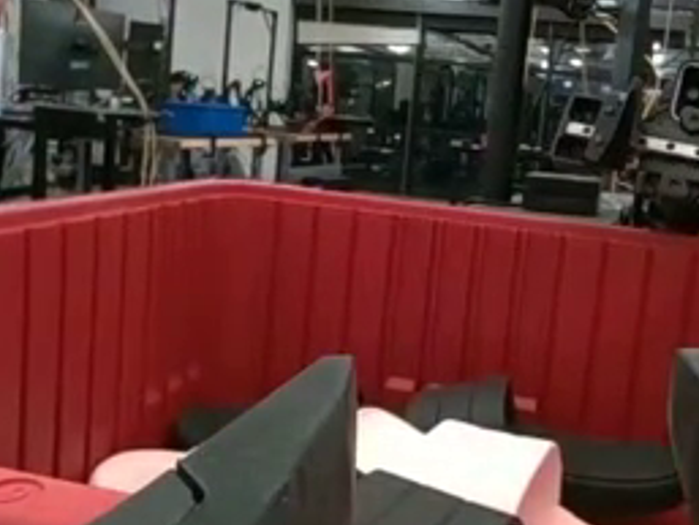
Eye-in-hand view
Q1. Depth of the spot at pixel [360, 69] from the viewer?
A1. 6.036 m.

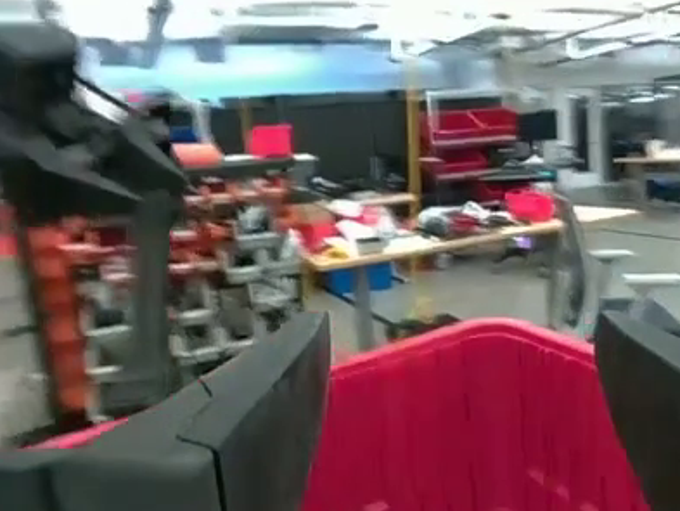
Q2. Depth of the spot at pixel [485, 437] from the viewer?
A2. 0.527 m.

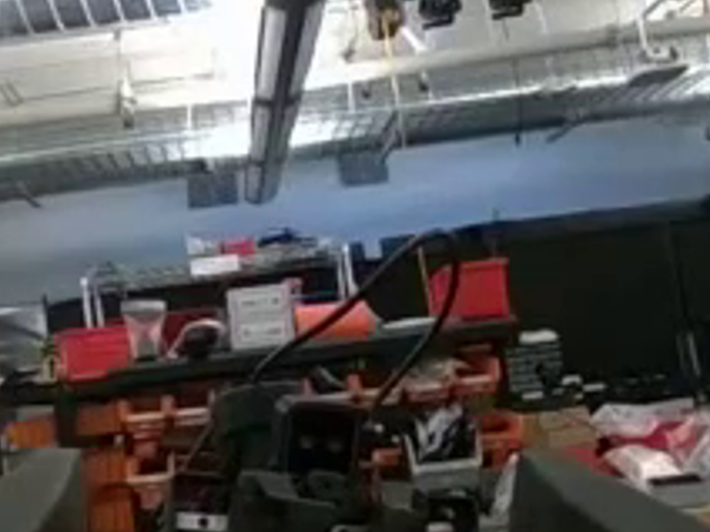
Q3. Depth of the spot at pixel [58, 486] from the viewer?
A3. 0.091 m.

